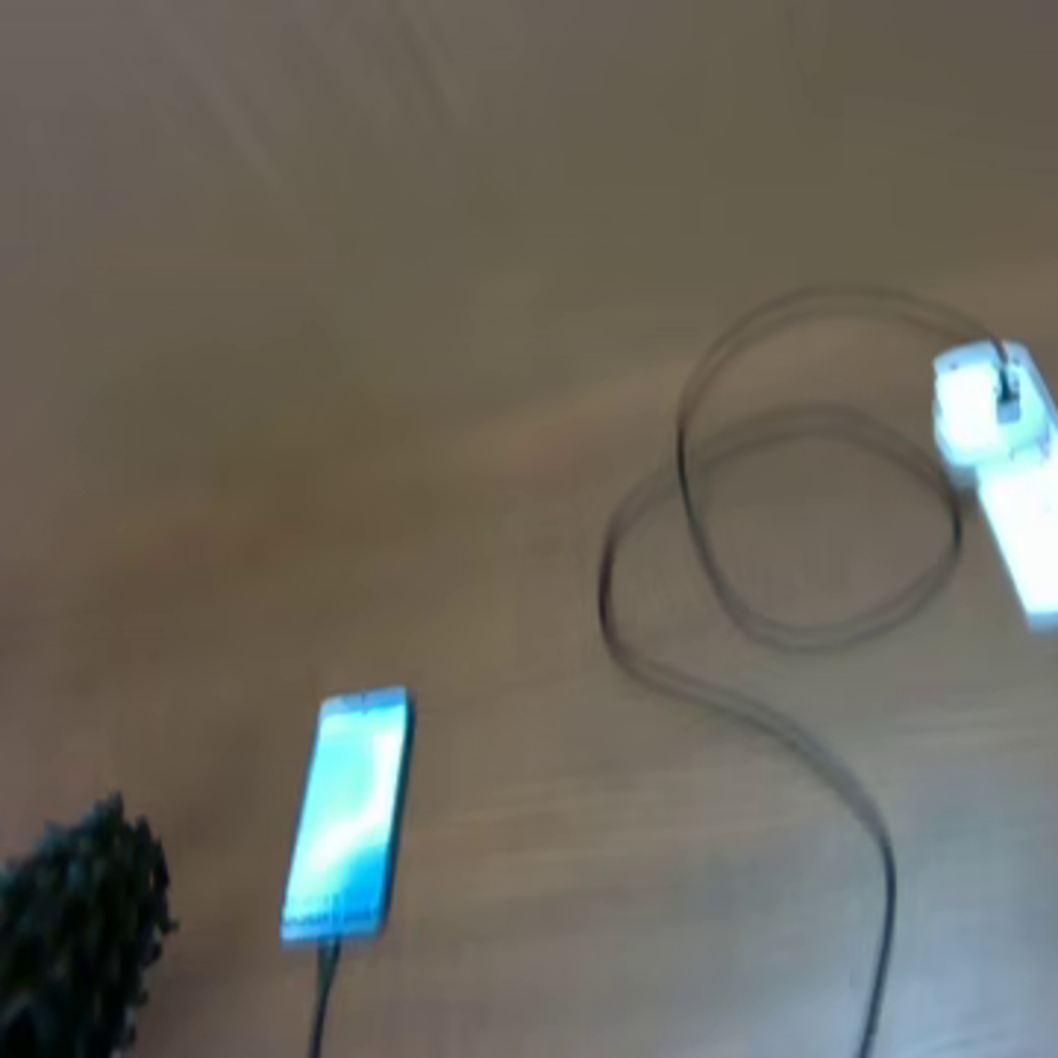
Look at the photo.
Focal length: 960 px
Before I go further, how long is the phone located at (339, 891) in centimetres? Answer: 17.4
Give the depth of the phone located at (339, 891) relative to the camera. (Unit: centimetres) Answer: 61.5
